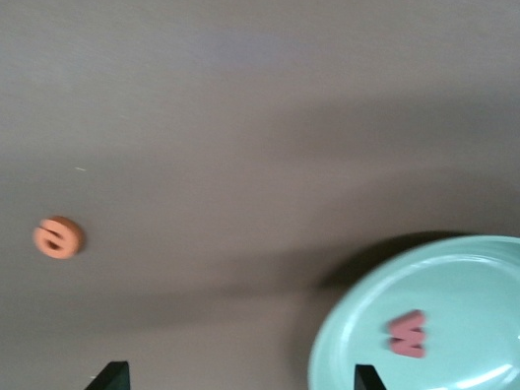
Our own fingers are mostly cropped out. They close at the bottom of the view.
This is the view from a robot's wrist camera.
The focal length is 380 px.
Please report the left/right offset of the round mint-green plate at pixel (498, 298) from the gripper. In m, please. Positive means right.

0.166

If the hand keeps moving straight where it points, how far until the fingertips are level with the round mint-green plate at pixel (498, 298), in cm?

9.1

